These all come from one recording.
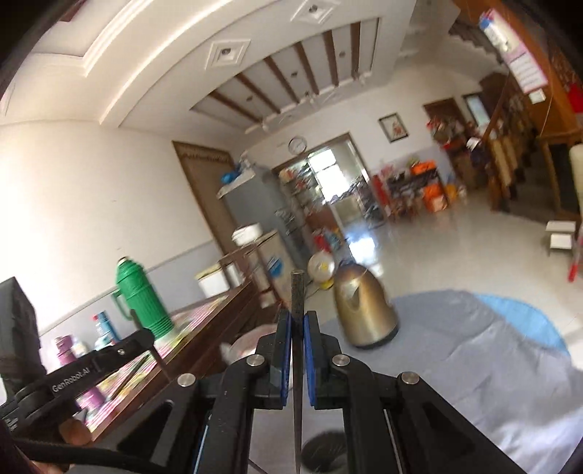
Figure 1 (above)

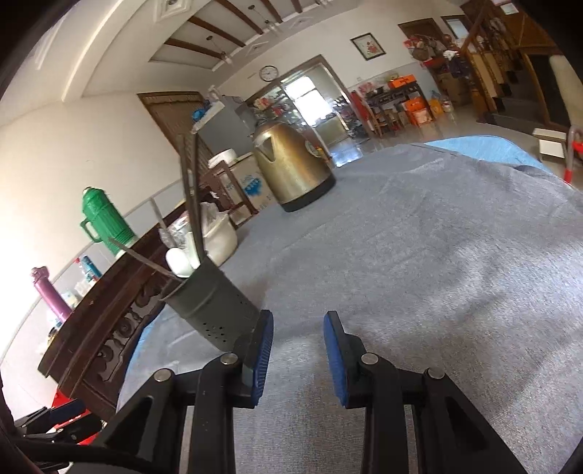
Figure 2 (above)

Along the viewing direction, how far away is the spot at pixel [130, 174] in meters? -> That's 1.57 meters.
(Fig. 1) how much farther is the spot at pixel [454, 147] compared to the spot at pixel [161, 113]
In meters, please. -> My estimate is 1.63 meters.
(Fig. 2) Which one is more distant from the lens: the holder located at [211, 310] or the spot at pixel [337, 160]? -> It's the spot at pixel [337, 160].
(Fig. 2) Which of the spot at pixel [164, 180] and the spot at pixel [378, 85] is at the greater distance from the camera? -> The more distant is the spot at pixel [378, 85].
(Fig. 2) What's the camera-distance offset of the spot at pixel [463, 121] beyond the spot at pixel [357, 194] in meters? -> The spot at pixel [463, 121] sits 1.62 meters further back.
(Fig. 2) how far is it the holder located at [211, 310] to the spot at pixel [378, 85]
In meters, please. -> Approximately 4.55 meters.
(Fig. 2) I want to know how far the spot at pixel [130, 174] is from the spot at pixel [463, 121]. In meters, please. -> I get 4.05 meters.
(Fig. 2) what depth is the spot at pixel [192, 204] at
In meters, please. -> I'd say 0.20 meters.
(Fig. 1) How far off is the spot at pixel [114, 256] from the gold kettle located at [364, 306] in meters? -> About 1.71 meters, straight-line.
